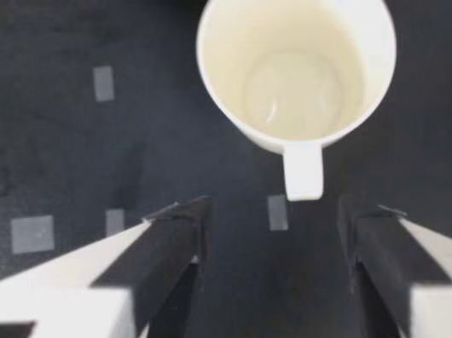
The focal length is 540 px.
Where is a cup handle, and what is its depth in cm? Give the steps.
Location: (304, 169)
Opposite edges: (301, 144), (305, 199)
Size in pixels = √((305 − 301)² + (199 − 144)²) = 55 px
True size ≈ 2.4 cm
Distance = focal length × true size / size in pixels = 540 × 2.4 / 55 = 23.6 cm
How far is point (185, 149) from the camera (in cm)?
30.1
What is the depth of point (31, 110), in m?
0.301
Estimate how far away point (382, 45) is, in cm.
23.0
